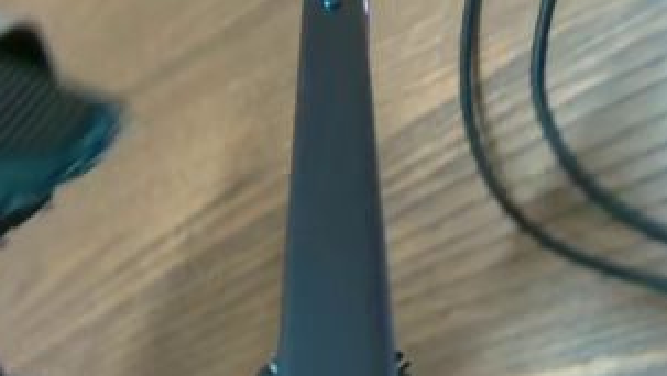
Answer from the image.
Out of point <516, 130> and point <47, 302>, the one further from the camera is point <47, 302>.
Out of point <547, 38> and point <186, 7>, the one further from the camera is point <186, 7>.
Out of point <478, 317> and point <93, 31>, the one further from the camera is point <93, 31>.
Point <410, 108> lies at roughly 0.308 m from the camera.
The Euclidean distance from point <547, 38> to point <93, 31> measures 0.329 m.
